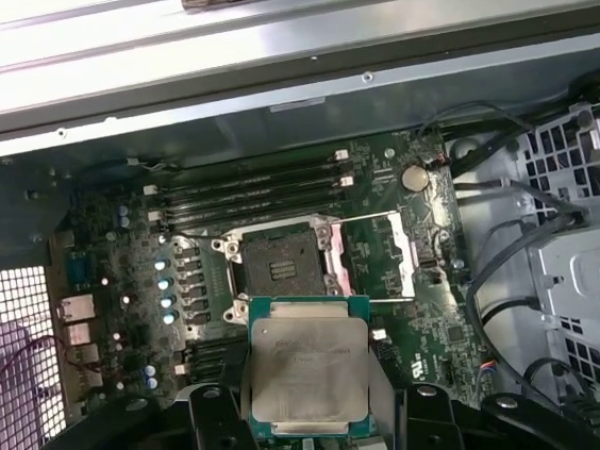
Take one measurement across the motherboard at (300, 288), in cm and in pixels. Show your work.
Real size ~ 30.0 cm
Edge pixels: (64, 324), (466, 263)
Size in pixels = sqrt((466 - 64)**2 + (324 - 263)**2) = 407 px
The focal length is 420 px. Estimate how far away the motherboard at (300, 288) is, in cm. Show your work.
Distance from the camera = focal length * real size / size in pixels = 420 * 30.0 / 407 = 31.0 cm
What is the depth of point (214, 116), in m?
0.190
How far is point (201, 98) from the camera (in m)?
0.186
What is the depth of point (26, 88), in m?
0.362
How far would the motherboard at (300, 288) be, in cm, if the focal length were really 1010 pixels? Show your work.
Distance from the camera = focal length * real size / size in pixels = 1010 * 30.0 / 407 = 74.4 cm
